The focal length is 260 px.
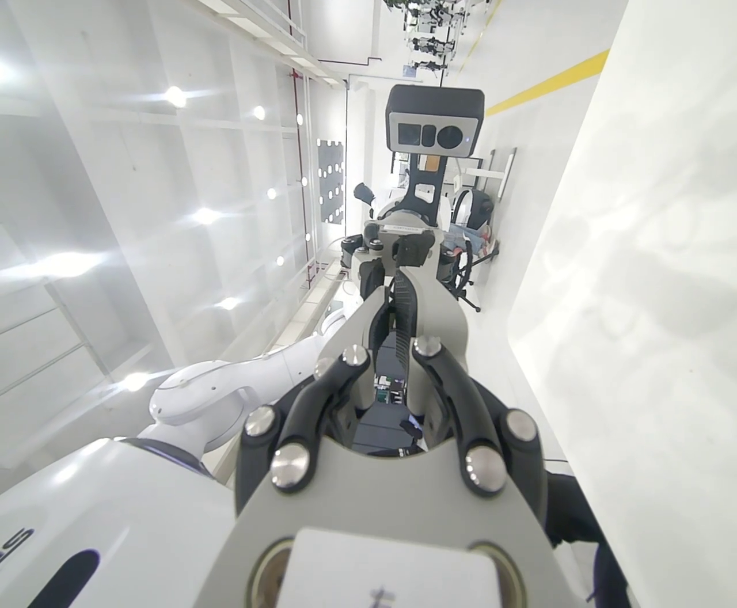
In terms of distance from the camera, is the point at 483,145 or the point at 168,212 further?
the point at 168,212

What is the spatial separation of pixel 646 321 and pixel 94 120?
5299 millimetres

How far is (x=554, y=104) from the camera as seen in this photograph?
5.911 ft

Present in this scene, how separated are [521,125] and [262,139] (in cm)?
547.5

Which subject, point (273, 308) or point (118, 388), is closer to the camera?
point (118, 388)

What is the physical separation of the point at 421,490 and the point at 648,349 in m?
0.303

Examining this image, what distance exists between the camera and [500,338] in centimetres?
218.9

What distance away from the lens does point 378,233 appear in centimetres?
20.2

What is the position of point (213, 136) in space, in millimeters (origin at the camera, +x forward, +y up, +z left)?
(4586, 2648, 3165)

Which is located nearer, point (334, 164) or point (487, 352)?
point (487, 352)

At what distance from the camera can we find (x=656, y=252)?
0.250 metres

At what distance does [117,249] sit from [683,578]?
17.125 ft

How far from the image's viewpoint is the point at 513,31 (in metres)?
2.813

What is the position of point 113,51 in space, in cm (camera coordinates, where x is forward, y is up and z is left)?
(326.4, 299.7, 356.1)

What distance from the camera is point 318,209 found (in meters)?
7.312

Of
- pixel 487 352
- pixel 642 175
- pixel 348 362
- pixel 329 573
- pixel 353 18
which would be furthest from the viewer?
pixel 353 18

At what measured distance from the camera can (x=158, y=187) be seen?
3881 millimetres

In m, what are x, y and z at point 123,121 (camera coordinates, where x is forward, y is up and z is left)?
(3.431, 2.177, 3.575)

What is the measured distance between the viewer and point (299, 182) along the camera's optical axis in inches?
273.78

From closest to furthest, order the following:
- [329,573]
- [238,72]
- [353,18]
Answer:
[329,573] < [238,72] < [353,18]

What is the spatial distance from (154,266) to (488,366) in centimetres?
489.4

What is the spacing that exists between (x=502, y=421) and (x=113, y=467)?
1.386 ft

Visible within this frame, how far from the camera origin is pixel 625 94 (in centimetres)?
31.8
